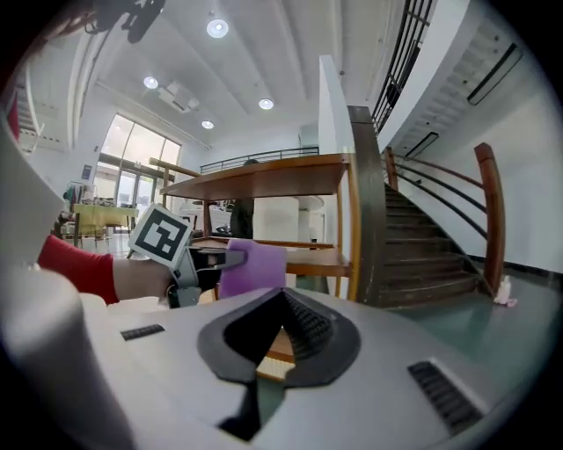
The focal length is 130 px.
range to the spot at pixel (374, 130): 21.4 inches
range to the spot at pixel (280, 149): 189.9 inches
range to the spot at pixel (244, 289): 9.1 inches
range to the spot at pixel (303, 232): 53.7 inches
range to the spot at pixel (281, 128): 189.1 inches
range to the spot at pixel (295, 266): 9.4 inches
